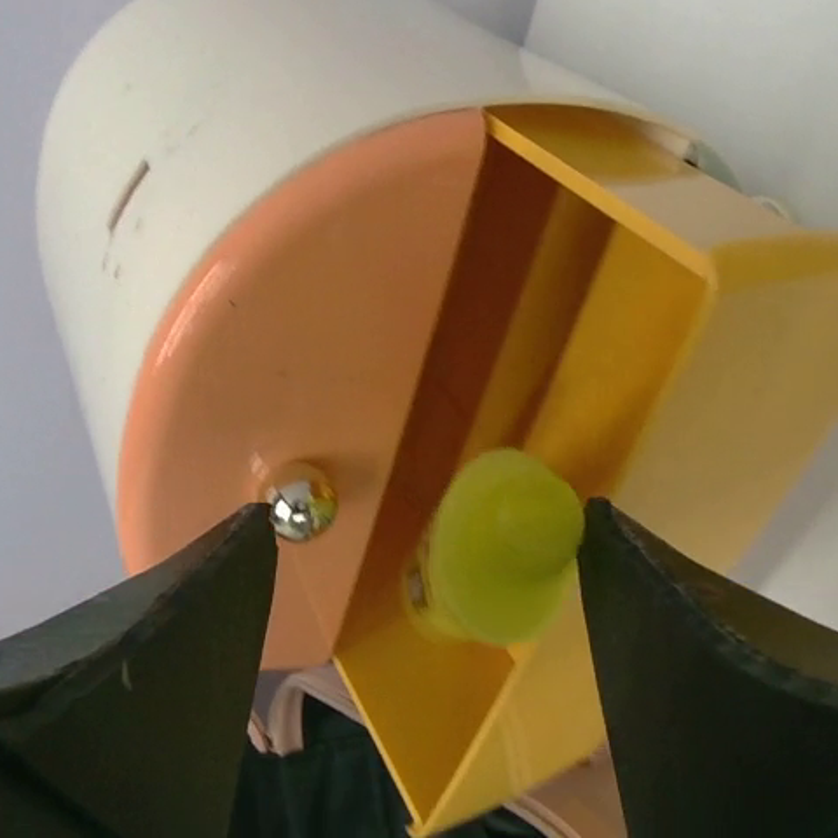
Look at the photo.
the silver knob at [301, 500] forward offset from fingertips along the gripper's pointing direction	38 mm.
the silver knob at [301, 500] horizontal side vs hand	Left.
